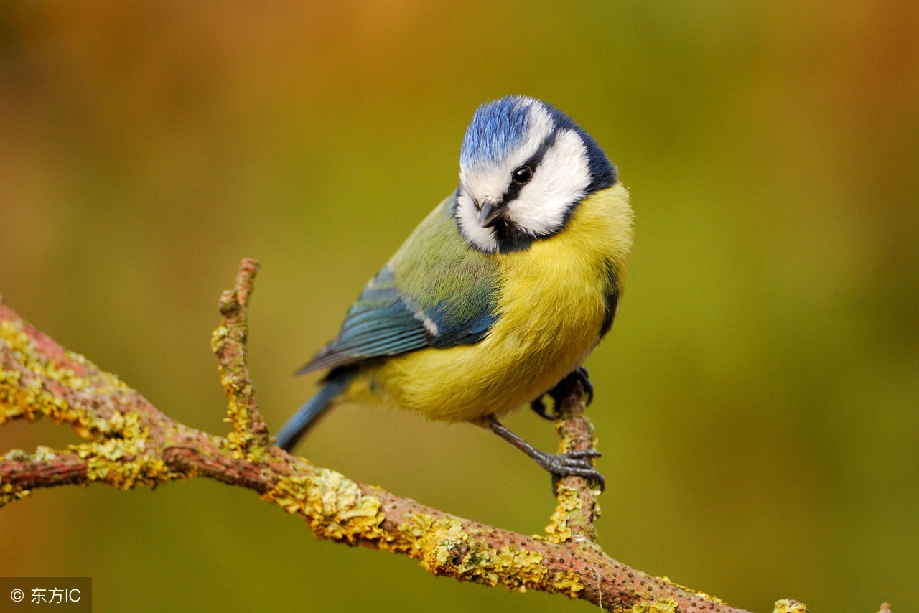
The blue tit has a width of 5.2 centimeters.
